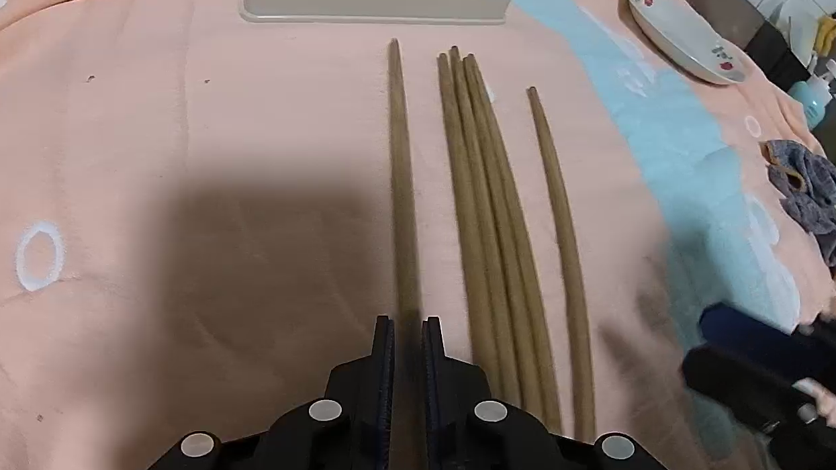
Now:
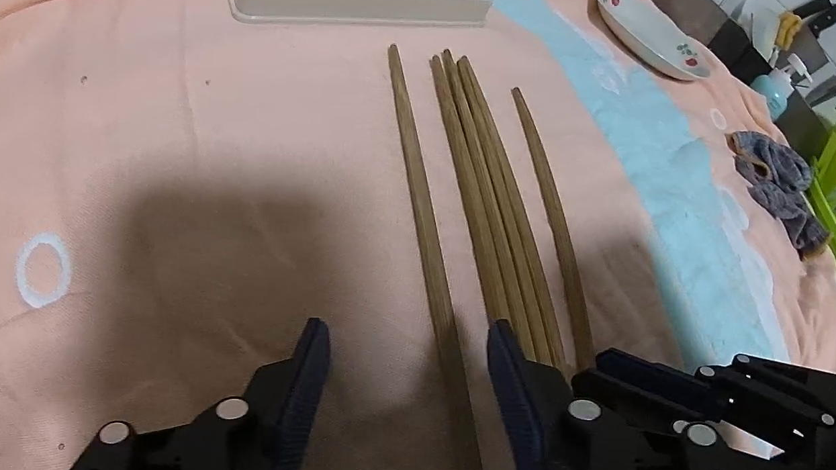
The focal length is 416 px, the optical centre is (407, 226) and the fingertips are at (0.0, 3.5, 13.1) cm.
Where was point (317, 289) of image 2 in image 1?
[287, 286]
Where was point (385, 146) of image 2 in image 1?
[375, 145]
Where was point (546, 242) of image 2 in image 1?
[547, 251]
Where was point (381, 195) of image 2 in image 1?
[365, 195]
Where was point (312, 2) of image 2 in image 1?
[318, 0]
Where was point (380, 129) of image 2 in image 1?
[373, 127]
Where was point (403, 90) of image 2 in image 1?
[399, 87]
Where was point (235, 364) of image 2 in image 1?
[196, 355]
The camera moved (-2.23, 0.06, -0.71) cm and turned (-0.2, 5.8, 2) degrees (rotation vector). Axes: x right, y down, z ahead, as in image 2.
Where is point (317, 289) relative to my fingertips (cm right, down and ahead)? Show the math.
Same point in image 1: (287, 286)
Lens distortion: small
With the camera's turn undone = (287, 286) rotated by (0.2, -5.8, -2) degrees = (242, 292)
Disparity in x = 242 - 317 = -75 px
Pixels from centre = 242 - 407 = -165 px
Depth = (focal length * move right - pixels from centre * move ahead) / disparity = (416 * (-2.23) - (-165) * (-0.71)) / (-75) = (-927.68 - 117.15) / (-75) = -1044.83 / (-75) = 13.9 cm
Right of the camera = (x - centre x) * depth / focal length = (317 - 407) * 13.9 / 416 = -3.0 cm
Down from the camera = (y - centre y) * depth / focal length = (289 - 226) * 13.9 / 416 = 2.1 cm
Offset = (right, down, depth) - fingertips = (-3.0, 2.1, 13.9) - (0.0, 3.5, 13.1) = (-3.0, -1.4, 0.8) cm
Between the fingers? maybe
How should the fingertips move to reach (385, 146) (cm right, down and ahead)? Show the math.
Same point in image 1: (375, 145)
Lens distortion: small
With the camera's turn undone = (375, 145) rotated by (0.2, -5.8, -2) degrees = (329, 144)
Disparity in x = 329 - 385 = -56 px
Pixels from centre = 329 - 407 = -78 px
Depth = (focal length * move right - pixels from centre * move ahead) / disparity = (416 * (-2.23) - (-78) * (-0.71)) / (-56) = (-927.68 - 55.38) / (-56) = -983.06 / (-56) = 17.6 cm
Right of the camera = (x - centre x) * depth / focal length = (385 - 407) * 17.6 / 416 = -0.9 cm
Down from the camera = (y - centre y) * depth / focal length = (146 - 226) * 17.6 / 416 = -3.4 cm
Offset = (right, down, depth) - fingertips = (-0.9, -3.4, 17.6) - (0.0, 3.5, 13.1) = (-0.9, -6.9, 4.5) cm
Between the fingers? no
